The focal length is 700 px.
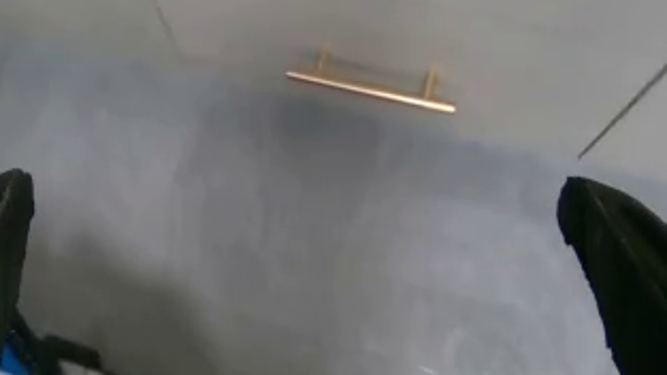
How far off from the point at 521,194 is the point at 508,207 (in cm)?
2.0

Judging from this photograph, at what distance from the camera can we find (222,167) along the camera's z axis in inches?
31.20

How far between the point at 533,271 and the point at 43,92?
0.602 m

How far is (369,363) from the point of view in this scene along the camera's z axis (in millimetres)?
740

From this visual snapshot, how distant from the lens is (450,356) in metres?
0.740

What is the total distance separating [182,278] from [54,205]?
0.181m

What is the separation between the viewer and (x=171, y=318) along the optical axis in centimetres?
75.4

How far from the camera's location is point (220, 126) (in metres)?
0.797

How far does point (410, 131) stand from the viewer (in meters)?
0.790

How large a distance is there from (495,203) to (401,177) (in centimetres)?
10.2

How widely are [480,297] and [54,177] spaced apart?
0.504 meters

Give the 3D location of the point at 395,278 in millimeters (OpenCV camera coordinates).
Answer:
(64, 98, 760)

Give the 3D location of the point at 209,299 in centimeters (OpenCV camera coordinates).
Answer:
(-13.8, 12.4, 76.0)

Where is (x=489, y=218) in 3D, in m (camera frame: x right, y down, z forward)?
(0.162, 0.034, 0.765)

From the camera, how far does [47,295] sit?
764 mm

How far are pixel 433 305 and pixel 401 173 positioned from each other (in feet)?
0.480

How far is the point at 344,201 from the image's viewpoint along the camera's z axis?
0.772 m

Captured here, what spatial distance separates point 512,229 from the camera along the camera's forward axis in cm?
76.2
